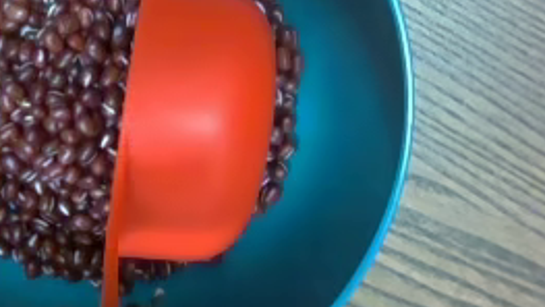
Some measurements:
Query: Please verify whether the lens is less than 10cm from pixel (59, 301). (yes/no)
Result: no
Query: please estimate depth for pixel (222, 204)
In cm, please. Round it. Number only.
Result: 13
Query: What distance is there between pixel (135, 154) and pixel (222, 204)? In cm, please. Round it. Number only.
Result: 2
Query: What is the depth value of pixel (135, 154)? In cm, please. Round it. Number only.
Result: 12
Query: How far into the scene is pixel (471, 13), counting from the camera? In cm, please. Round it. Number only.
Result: 27
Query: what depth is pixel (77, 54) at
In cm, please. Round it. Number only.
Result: 20
